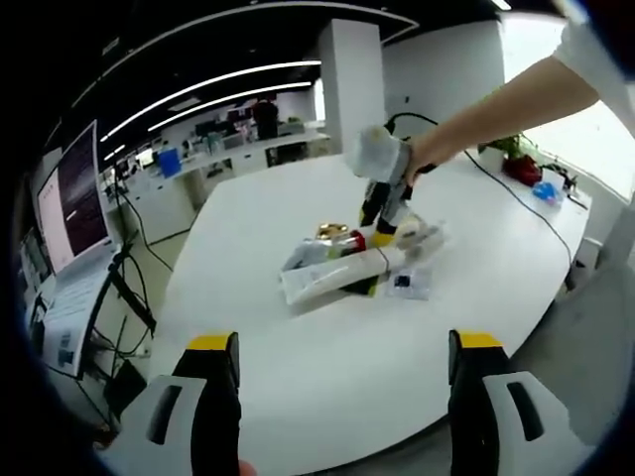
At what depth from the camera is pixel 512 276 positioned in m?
0.276

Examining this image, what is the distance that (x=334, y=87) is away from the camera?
2193 mm

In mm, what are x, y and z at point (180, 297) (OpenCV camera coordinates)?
(-293, 99, 299)

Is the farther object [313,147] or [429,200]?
[313,147]

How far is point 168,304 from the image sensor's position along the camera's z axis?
0.931 feet

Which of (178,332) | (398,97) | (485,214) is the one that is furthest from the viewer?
(398,97)

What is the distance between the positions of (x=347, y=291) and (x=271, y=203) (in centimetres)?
41.5

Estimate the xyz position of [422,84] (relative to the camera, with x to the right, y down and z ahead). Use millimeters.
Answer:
(1215, -2308, 2205)

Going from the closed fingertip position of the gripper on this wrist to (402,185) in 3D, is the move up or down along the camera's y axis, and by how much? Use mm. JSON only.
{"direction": "up", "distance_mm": 133}

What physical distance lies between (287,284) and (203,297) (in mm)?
164

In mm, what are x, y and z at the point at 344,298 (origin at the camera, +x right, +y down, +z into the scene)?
(10, 77, 290)

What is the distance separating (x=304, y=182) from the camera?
29.07 inches

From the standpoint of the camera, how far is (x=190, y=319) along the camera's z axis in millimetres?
261

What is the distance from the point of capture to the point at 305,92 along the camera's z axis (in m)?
4.597

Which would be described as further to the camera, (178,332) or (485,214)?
(485,214)

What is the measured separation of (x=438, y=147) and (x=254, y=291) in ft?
1.133

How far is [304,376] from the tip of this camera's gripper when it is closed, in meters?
0.126

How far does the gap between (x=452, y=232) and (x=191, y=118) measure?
5.955m

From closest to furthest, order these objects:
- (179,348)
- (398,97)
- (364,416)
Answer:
1. (364,416)
2. (179,348)
3. (398,97)

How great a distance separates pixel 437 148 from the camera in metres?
0.238

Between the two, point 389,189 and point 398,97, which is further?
point 398,97

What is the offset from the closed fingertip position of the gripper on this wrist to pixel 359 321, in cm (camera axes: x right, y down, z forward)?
(3.0, 4.9, 13.3)

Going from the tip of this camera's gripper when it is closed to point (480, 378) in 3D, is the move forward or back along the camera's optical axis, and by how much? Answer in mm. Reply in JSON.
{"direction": "back", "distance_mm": 69}

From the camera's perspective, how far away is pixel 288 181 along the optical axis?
77.2 cm

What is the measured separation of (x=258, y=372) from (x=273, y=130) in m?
3.893

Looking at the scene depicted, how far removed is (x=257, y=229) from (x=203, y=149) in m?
5.085

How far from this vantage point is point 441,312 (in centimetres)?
25.0
